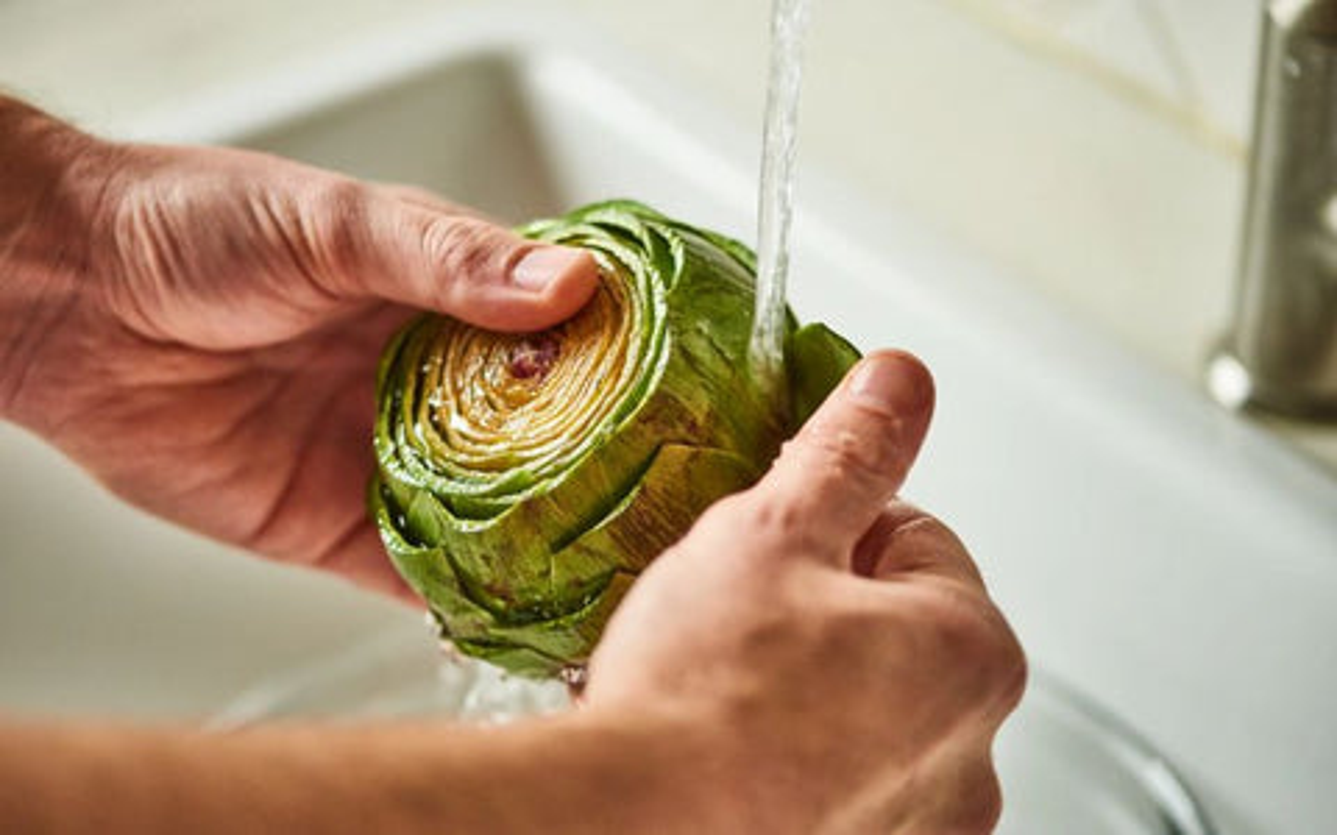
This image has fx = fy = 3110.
[INFO] the artichoke at <577, 435> depth: 0.65 m.
[INFO] more remote of the spot at <1068, 610> and the spot at <460, 474>: The spot at <1068, 610>.
[INFO] the spot at <188, 379> depth value: 0.82 m.
[INFO] viewer distance to the spot at <40, 616>: 0.89 m.
